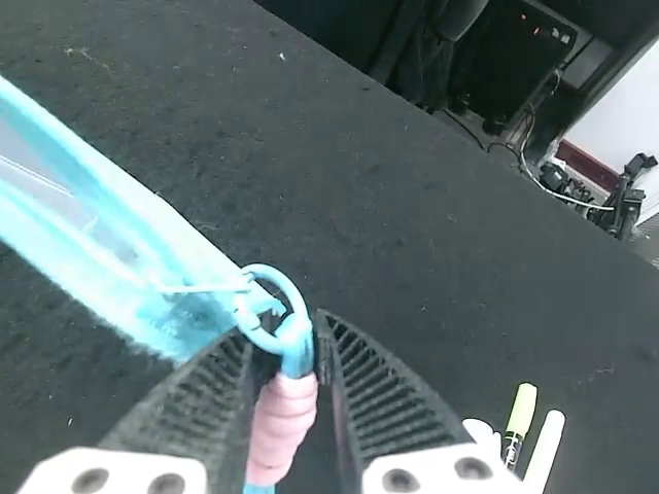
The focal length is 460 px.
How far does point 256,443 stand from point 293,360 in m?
0.029

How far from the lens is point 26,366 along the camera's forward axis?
0.254 metres

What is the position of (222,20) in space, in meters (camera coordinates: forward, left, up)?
(0.430, 0.107, 0.210)

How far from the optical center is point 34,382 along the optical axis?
0.252 m

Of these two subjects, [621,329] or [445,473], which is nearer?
[445,473]

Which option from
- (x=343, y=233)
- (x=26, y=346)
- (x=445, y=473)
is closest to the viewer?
(x=445, y=473)

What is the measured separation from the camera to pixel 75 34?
0.377 m

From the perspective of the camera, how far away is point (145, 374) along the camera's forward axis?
268mm

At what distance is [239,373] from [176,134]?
29.0 cm

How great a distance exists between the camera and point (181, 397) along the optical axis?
9.6 centimetres

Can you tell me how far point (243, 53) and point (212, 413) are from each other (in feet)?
1.272

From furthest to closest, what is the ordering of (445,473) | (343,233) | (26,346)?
(343,233)
(26,346)
(445,473)

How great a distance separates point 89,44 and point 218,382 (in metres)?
0.377

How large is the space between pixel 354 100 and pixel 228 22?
0.138m

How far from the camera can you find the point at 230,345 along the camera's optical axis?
0.379 feet

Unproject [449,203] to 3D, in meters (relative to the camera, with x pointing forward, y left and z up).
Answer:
(0.392, -0.093, 0.037)

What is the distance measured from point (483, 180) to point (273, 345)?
338mm

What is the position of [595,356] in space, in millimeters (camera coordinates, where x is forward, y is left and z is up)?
(354, -195, -83)

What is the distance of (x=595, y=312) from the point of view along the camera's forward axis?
37.5 cm

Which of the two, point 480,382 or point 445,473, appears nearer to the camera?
point 445,473

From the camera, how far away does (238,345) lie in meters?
0.119

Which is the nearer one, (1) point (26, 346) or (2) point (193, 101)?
(1) point (26, 346)

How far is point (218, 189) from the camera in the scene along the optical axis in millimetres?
340
